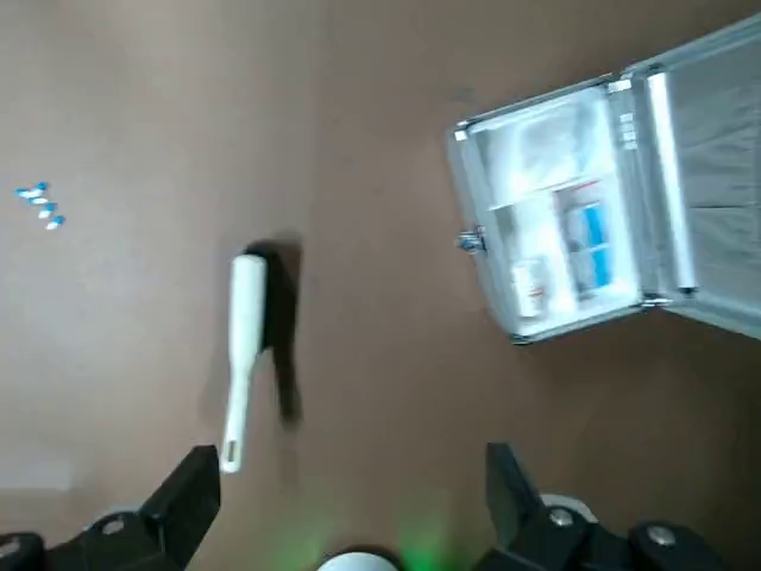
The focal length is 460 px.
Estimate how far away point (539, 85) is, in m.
0.557
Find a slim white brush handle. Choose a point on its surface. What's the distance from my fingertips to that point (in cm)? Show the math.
Where the fingertips would meet: pixel (356, 448), depth: about 15.6 cm
Slim white brush handle: pixel (250, 268), depth: about 54.9 cm
Ahead = object depth - fingertip depth = 54.9 - 15.6 = 39.3 cm
Right of the fingertips: about -14.9 cm
Down from the fingertips: about -7.8 cm
Total distance = sqrt(ahead^2 + right^2 + down^2) = sqrt(39.3^2 + (-14.9)^2 + (-7.8)^2) = 42.7 cm
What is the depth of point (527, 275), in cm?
50.7
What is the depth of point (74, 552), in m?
0.094
